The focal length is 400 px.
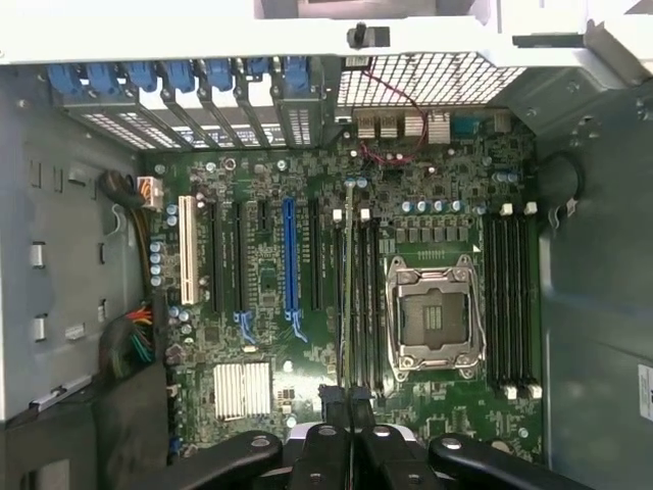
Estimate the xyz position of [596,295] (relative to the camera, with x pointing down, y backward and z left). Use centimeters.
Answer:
(3.1, -26.6, -18.1)

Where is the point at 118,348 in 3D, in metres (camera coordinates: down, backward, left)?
(0.065, -0.263, 0.136)

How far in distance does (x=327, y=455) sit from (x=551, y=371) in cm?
30.6

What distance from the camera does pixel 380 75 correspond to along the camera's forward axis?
0.798ft

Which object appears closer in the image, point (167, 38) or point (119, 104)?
point (167, 38)

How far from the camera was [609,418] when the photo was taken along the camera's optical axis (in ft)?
0.838

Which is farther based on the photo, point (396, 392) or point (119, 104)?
point (396, 392)

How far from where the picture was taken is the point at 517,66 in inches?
7.89

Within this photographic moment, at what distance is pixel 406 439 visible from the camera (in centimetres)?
10.0

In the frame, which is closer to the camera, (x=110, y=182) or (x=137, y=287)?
(x=110, y=182)

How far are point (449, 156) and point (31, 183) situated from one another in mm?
289

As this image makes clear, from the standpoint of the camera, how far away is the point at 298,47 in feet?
0.595

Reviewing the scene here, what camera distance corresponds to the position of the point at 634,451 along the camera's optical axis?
23.4 cm

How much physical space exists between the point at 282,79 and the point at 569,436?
325 mm

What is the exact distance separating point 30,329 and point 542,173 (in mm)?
365

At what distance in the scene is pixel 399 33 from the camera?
183 mm

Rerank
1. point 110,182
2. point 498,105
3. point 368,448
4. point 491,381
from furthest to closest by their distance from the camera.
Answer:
point 491,381 > point 498,105 > point 110,182 > point 368,448

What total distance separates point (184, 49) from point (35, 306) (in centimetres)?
15.1

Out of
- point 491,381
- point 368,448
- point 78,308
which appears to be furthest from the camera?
point 491,381

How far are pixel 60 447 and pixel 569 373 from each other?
0.333 metres

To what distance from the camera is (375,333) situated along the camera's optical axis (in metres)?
0.331

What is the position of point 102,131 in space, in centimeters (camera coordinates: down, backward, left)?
(-7.9, -26.5, 14.9)

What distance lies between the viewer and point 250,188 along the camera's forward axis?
332 millimetres
